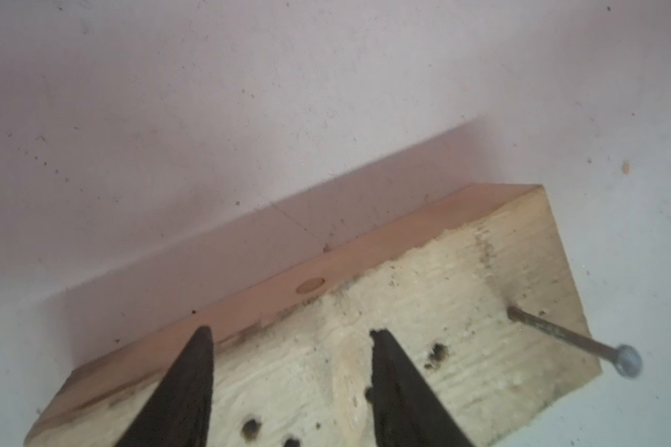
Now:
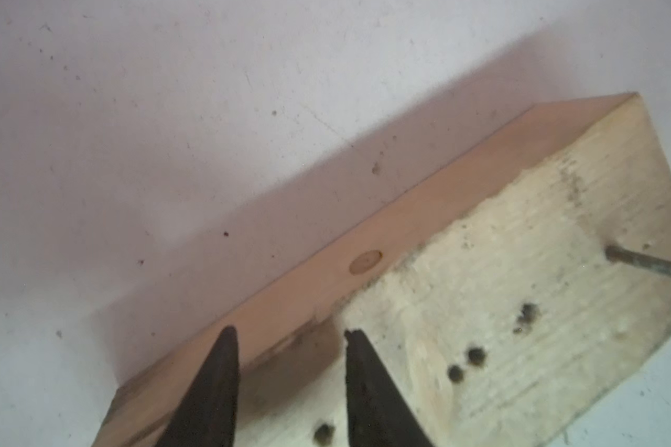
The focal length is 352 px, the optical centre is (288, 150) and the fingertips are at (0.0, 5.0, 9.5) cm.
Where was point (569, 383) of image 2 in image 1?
[468, 423]
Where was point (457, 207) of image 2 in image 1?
[390, 252]
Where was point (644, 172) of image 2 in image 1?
[543, 250]
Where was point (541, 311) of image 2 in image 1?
[450, 352]
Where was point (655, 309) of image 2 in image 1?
[546, 370]
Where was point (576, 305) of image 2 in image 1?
[480, 353]
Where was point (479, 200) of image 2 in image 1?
[407, 248]
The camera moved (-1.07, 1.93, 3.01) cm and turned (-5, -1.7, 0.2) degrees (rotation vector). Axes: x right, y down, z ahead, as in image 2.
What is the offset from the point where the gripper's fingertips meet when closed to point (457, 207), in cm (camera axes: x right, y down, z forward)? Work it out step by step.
Match in image 1: (390, 252)
Lens distortion: small
Without the rotation = (390, 252) rotated by (5, 1.7, -0.2) degrees = (399, 220)
Disparity in x = 399 - 457 = -58 px
Pixels from centre = 399 - 288 = 111 px
Depth = (focal length · move right - pixels from centre · move ahead) / disparity = (352 · (-1.07) - 111 · 3.01) / (-58) = (-376.64 - 334.11) / (-58) = -710.75 / (-58) = 12.3 cm
Right of the camera = (x - centre x) · depth / focal length = (457 - 288) · 12.3 / 352 = 5.9 cm
Down from the camera = (y - centre y) · depth / focal length = (207 - 150) · 12.3 / 352 = 2.0 cm
Offset = (right, down, depth) - fingertips = (5.9, 2.0, 12.3) - (0.0, 5.0, 9.5) = (5.9, -3.0, 2.8) cm
Is that point where the fingertips would close? no
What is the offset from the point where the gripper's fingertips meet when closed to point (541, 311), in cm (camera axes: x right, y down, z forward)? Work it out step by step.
Match in image 1: (450, 352)
Lens distortion: small
Without the rotation = (450, 352) rotated by (5, 1.7, -0.2) degrees = (456, 315)
Disparity in x = 456 - 541 = -85 px
Pixels from centre = 456 - 288 = 168 px
Depth = (focal length · move right - pixels from centre · move ahead) / disparity = (352 · (-1.07) - 168 · 3.01) / (-85) = (-376.64 - 505.68) / (-85) = -882.32 / (-85) = 10.4 cm
Right of the camera ≈ 7.5 cm
Down from the camera ≈ 4.5 cm
Offset = (right, down, depth) - fingertips = (7.5, 4.5, 10.4) - (0.0, 5.0, 9.5) = (7.5, -0.5, 0.9) cm
Is that point where the fingertips would close? no
